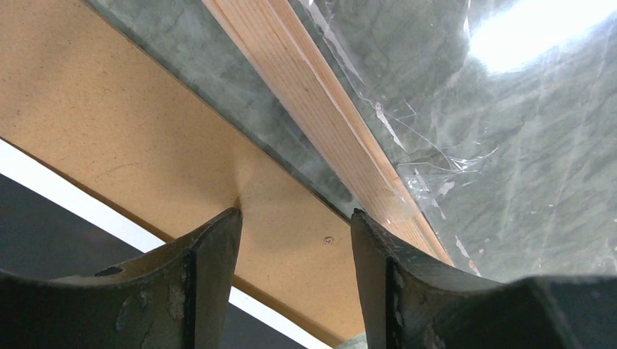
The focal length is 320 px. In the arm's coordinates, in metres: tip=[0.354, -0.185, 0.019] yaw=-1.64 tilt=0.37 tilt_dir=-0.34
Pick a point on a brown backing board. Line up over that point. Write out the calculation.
Brown backing board: at (101, 114)
Going straight down, the gripper lands at: (293, 204)
Offset right in the picture: about -0.076 m
Offset up in the picture: about 0.049 m
Picture right, in the arm's axes = (cos(yaw), sin(yaw)) = (cos(-1.64), sin(-1.64)) = (-0.069, -0.998)
Picture up, in the arm's axes = (-sin(yaw), cos(yaw)) = (0.998, -0.069)
Move = offset right * picture right + offset up * picture up = -0.076 * (-0.069, -0.998) + 0.049 * (0.998, -0.069) = (0.054, 0.072) m
Goal = tip + move = (0.354, -0.185) + (0.054, 0.072) = (0.408, -0.113) m
Length of the move = sqrt(0.054^2 + 0.072^2) = 0.090 m
Lined up to begin with (within 0.02 m)? 0.090 >= 0.02, so no
